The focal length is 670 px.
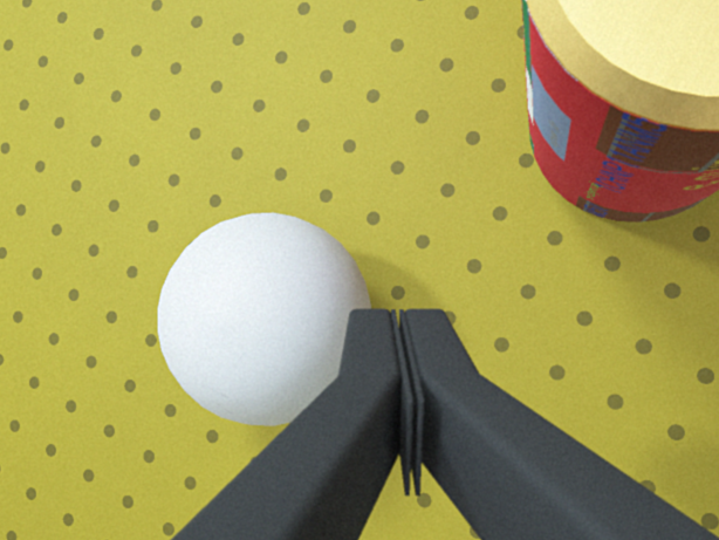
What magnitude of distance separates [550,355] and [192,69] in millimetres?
173

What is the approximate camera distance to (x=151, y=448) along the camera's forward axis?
0.259 m

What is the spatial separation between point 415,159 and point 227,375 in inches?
4.08

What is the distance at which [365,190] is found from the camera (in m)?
0.243

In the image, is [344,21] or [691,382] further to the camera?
[344,21]

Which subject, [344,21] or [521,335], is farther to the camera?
[344,21]

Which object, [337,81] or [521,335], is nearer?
[521,335]

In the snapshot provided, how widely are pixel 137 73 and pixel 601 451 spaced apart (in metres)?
0.223

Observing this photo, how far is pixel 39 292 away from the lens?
0.276m

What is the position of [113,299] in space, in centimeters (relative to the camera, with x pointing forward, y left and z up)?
(26.7, 9.8, -1.2)

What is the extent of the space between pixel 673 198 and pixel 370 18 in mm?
130

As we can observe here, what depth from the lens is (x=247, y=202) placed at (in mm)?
255

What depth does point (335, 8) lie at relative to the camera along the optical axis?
0.250 m

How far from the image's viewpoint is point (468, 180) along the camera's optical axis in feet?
0.766

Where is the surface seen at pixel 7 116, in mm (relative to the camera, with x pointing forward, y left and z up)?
(286, 150, 65)

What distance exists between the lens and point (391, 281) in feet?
0.782

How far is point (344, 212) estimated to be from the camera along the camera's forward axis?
0.802ft
